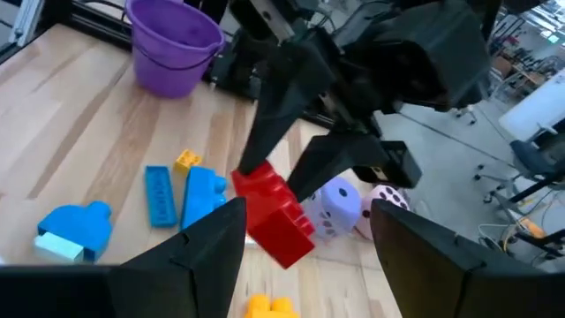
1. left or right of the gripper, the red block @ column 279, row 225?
I'm going with left.
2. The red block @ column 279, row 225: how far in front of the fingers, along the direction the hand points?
Approximately 1.7cm.
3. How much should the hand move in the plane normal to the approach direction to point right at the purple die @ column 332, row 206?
Shift 6.6cm to the right and 17.1cm down.
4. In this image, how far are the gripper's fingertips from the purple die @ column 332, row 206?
approx 35.3cm
